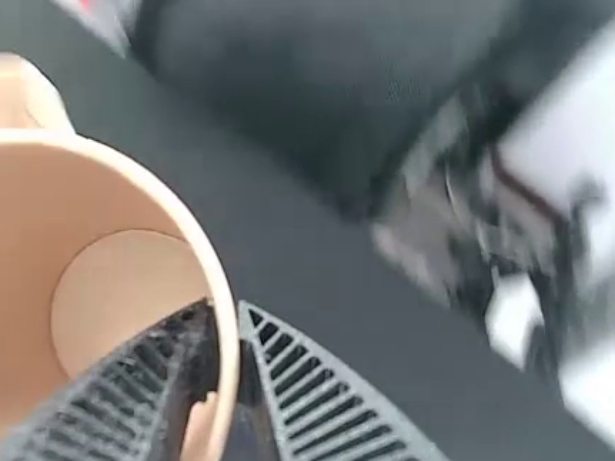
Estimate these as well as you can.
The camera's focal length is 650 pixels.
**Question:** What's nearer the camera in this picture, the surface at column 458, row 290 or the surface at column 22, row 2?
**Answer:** the surface at column 22, row 2

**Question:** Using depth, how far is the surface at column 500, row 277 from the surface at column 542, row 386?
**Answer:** around 96.2 cm

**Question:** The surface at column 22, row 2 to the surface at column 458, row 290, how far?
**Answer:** around 116.3 cm

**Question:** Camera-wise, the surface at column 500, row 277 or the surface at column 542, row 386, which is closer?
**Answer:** the surface at column 542, row 386

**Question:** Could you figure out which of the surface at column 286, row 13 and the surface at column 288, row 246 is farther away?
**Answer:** the surface at column 286, row 13

